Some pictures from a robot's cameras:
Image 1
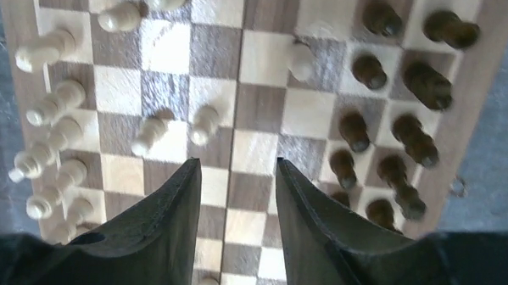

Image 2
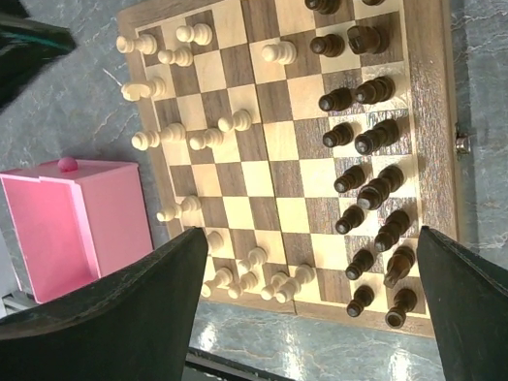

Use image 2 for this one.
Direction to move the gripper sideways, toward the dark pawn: right.
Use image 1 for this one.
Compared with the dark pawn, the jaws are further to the left in the image.
